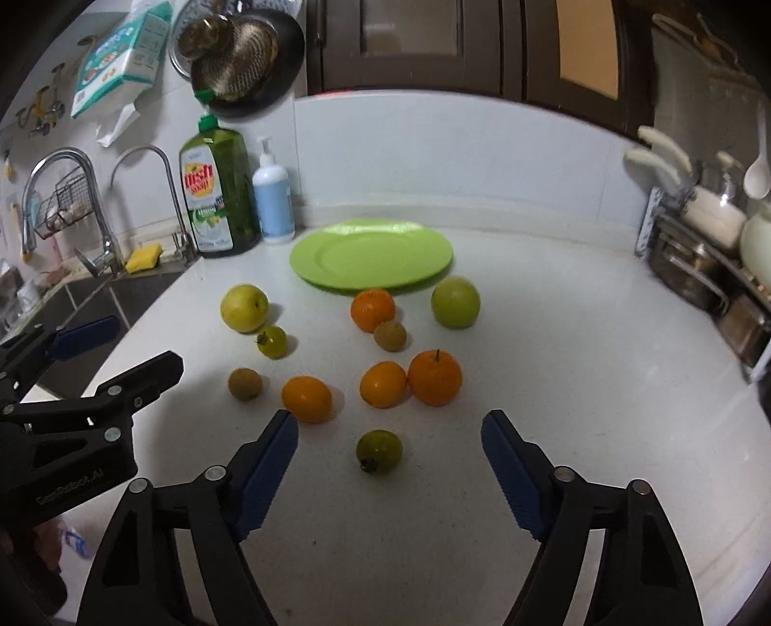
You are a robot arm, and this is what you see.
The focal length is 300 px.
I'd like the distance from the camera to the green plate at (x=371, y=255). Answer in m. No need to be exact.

0.41 m

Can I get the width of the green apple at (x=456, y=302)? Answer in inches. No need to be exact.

2 in

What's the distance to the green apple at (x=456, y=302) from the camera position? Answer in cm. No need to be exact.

27 cm

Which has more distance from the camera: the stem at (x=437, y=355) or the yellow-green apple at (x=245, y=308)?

The yellow-green apple

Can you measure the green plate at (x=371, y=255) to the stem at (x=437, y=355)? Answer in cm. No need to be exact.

24 cm

